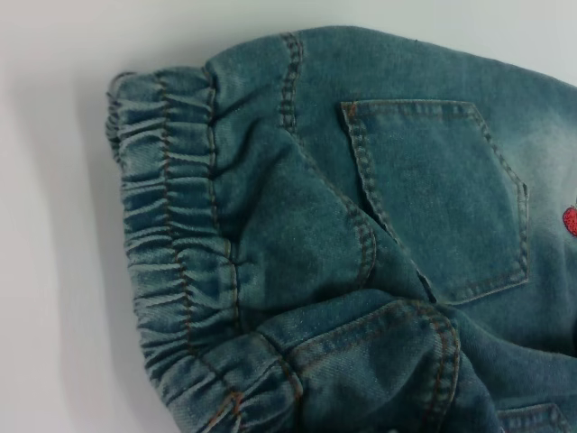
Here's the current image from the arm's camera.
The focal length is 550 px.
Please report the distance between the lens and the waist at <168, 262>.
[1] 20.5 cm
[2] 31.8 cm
[1] 20.5 cm
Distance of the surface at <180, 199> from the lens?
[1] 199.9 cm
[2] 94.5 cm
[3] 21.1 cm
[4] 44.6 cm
[3] 21.1 cm
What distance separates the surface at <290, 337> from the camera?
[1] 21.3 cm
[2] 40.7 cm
[1] 21.3 cm
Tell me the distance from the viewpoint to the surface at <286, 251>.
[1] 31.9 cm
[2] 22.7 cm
[2] 22.7 cm
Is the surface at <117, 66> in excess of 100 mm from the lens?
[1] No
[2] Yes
[2] Yes
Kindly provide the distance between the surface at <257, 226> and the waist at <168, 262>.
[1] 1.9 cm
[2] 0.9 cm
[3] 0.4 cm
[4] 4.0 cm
[4] 4.0 cm
